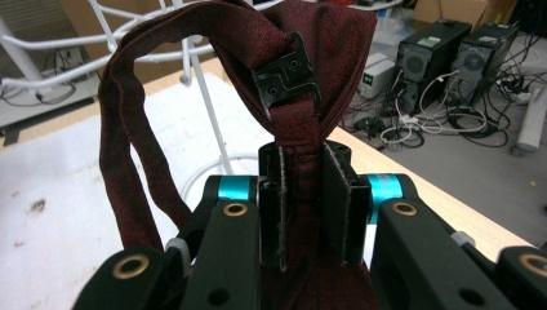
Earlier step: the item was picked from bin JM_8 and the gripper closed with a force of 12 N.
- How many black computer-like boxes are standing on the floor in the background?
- There are two black boxes standing on the floor.
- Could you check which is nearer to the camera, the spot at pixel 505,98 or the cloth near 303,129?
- the cloth near 303,129
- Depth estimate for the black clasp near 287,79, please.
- It's 0.09 m away.
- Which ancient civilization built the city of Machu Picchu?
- Machu Picchu was built by the Inca civilization.
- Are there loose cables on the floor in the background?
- Yes, a tangle of them.
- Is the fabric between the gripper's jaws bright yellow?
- No, the fabric is dark red.
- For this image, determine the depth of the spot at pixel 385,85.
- The camera is 1.58 m from the spot at pixel 385,85.
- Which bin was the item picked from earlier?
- The item was picked from bin JM_8.
